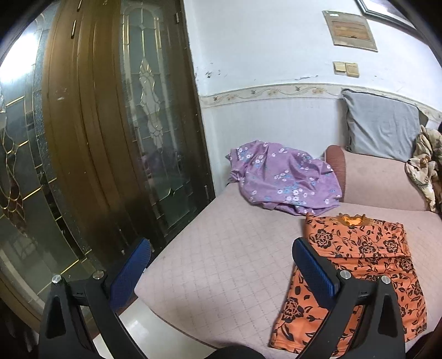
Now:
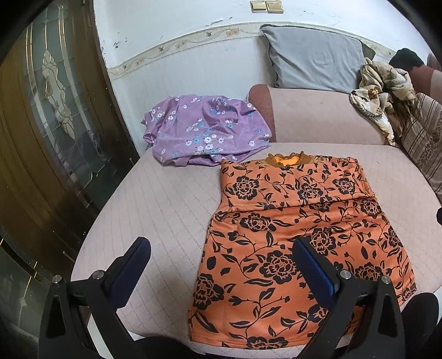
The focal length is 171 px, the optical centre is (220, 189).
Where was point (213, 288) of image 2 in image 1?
[297, 308]
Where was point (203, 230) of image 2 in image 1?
[289, 266]
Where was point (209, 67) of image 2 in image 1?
[295, 120]
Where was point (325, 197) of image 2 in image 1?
[376, 253]
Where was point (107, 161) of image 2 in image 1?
[186, 182]
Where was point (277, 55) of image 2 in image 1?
[353, 122]
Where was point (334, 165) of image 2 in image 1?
[386, 229]
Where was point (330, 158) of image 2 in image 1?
[384, 222]
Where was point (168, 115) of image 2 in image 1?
[255, 158]
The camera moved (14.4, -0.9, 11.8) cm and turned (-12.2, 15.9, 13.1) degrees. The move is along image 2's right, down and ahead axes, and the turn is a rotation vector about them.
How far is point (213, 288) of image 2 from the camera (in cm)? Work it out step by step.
Match in image 1: (297, 308)
Lens distortion: too large to triangulate
Depth by eye: about 26.1 cm
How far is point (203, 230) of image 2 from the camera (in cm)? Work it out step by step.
Match in image 1: (289, 266)
Lens distortion: too large to triangulate
Depth by eye: about 38.3 cm
